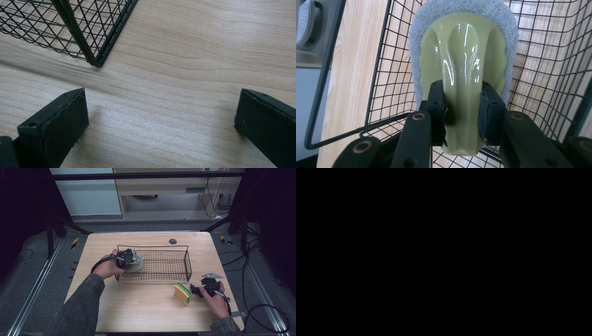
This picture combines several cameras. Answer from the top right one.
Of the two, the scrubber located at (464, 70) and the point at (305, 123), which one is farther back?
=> Farther: the point at (305, 123)
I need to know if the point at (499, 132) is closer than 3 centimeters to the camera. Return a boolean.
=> false
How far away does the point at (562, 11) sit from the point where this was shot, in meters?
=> Around 0.139 meters.
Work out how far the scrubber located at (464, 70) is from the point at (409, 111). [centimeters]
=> roughly 15.7 centimeters
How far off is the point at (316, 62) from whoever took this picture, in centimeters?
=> 108.9 centimeters, roughly.
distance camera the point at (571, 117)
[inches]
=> It's roughly 5.5 inches from the lens.
